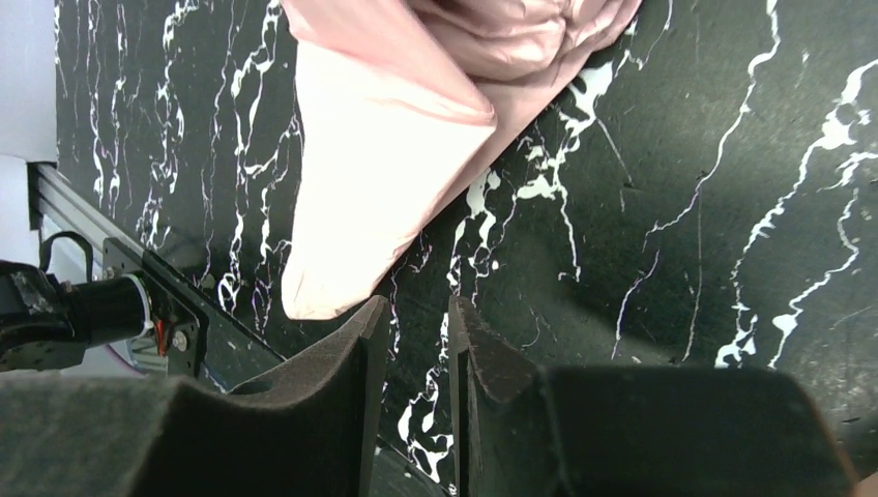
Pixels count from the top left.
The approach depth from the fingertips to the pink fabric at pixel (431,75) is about 0.08 meters.
